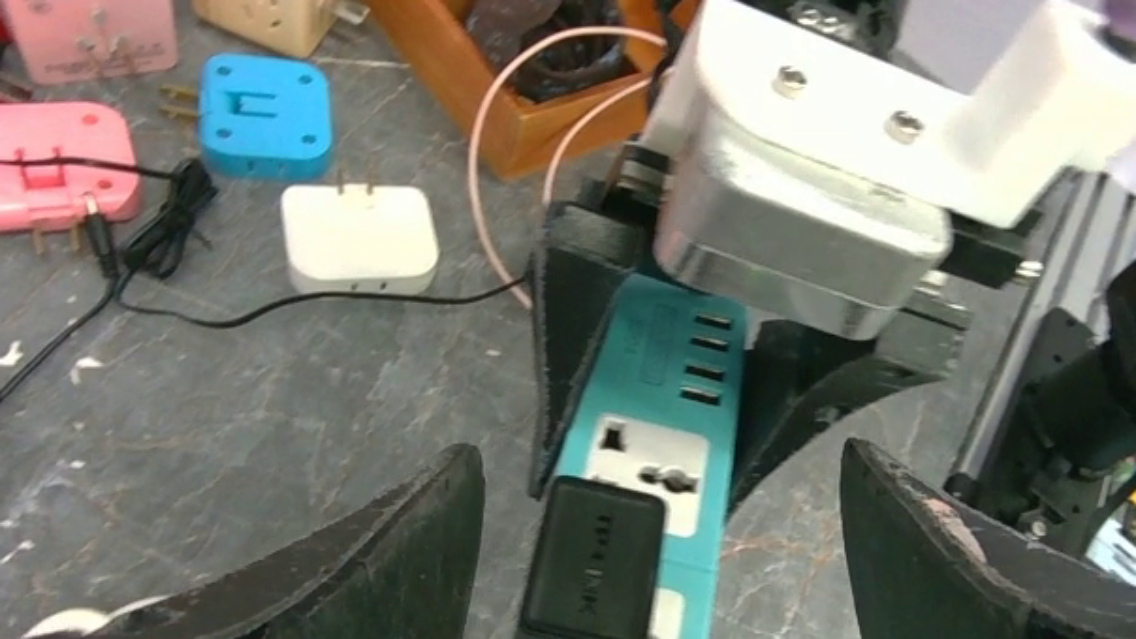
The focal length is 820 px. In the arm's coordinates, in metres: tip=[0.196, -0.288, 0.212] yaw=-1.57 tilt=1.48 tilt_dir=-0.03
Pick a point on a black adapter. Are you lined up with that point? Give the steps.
Black adapter: at (599, 545)
Going straight down, the gripper lands at: (617, 513)
Offset right in the image ~ -0.003 m
Offset up in the image ~ -0.007 m
Image right, in the arm's axes = (cos(yaw), sin(yaw)) = (cos(-1.57), sin(-1.57)) = (0.001, -1.000)
Image up, in the arm's axes = (-sin(yaw), cos(yaw)) = (1.000, 0.001)
Move = offset right * image right + offset up * image up = -0.003 * (0.001, -1.000) + (-0.007) * (1.000, 0.001) = (-0.007, 0.003) m
Target = tip + move = (0.196, -0.288) + (-0.007, 0.003) = (0.189, -0.285) m
Length of the move = sqrt((-0.007)**2 + 0.003**2) = 0.008 m
Lined up (within 0.02 m)? 0.008 < 0.02, so yes
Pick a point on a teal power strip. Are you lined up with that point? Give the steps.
Teal power strip: at (653, 427)
Going straight down, the gripper lands at: (617, 513)
Offset right in the image ~ 0.024 m
Offset up in the image ~ 0.050 m
Image right, in the arm's axes = (cos(yaw), sin(yaw)) = (cos(-1.57), sin(-1.57)) = (0.001, -1.000)
Image up, in the arm's axes = (-sin(yaw), cos(yaw)) = (1.000, 0.001)
Move = offset right * image right + offset up * image up = 0.024 * (0.001, -1.000) + 0.050 * (1.000, 0.001) = (0.050, -0.024) m
Target = tip + move = (0.196, -0.288) + (0.050, -0.024) = (0.246, -0.312) m
Length of the move = sqrt(0.050**2 + (-0.024)**2) = 0.055 m
Lined up (within 0.02 m)? 0.055 >= 0.02, so no
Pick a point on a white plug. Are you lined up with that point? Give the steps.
White plug: at (360, 226)
Going straight down, the gripper lands at: (617, 513)
Offset right in the image ~ -0.082 m
Offset up in the image ~ 0.189 m
Image right, in the arm's axes = (cos(yaw), sin(yaw)) = (cos(-1.57), sin(-1.57)) = (0.001, -1.000)
Image up, in the arm's axes = (-sin(yaw), cos(yaw)) = (1.000, 0.001)
Move = offset right * image right + offset up * image up = -0.082 * (0.001, -1.000) + 0.189 * (1.000, 0.001) = (0.189, 0.082) m
Target = tip + move = (0.196, -0.288) + (0.189, 0.082) = (0.385, -0.206) m
Length of the move = sqrt(0.189**2 + 0.082**2) = 0.206 m
Lined up (within 0.02 m)? 0.206 >= 0.02, so no
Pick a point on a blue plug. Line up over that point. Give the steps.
Blue plug: at (266, 136)
Going straight down, the gripper lands at: (617, 513)
Offset right in the image ~ -0.132 m
Offset up in the image ~ 0.228 m
Image right, in the arm's axes = (cos(yaw), sin(yaw)) = (cos(-1.57), sin(-1.57)) = (0.001, -1.000)
Image up, in the arm's axes = (-sin(yaw), cos(yaw)) = (1.000, 0.001)
Move = offset right * image right + offset up * image up = -0.132 * (0.001, -1.000) + 0.228 * (1.000, 0.001) = (0.228, 0.132) m
Target = tip + move = (0.196, -0.288) + (0.228, 0.132) = (0.424, -0.156) m
Length of the move = sqrt(0.228**2 + 0.132**2) = 0.263 m
Already lined up (within 0.02 m)? 0.263 >= 0.02, so no
